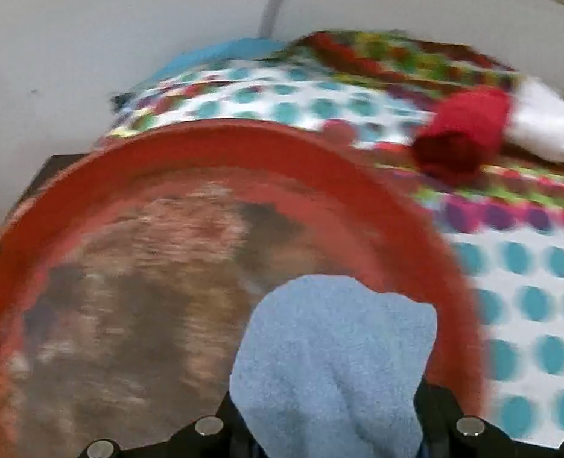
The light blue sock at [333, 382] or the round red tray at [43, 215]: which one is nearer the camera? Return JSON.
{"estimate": "light blue sock"}
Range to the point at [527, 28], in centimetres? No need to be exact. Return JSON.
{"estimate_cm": 27}
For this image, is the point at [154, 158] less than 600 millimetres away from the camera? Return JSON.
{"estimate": true}
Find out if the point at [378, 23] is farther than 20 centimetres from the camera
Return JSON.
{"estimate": true}
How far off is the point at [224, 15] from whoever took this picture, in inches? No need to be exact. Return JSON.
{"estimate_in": 14}
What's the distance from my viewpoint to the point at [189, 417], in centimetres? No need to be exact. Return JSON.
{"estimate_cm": 17}
